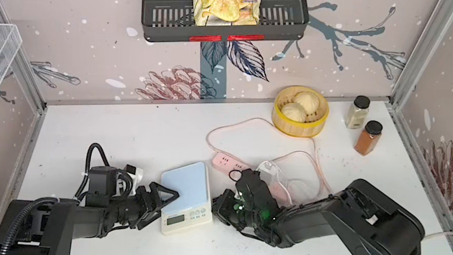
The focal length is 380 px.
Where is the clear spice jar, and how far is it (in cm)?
(355, 119), 112.3 cm
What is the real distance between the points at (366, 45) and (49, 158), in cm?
101.6
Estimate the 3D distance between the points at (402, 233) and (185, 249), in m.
0.51
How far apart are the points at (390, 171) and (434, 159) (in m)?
0.15
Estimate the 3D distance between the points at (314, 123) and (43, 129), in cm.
83.3
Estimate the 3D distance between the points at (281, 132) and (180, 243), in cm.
46.0
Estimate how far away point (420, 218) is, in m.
0.97
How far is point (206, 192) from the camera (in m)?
0.93
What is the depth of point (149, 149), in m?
1.11
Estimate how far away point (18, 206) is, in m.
0.54
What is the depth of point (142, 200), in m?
0.86
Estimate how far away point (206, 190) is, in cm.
93.0
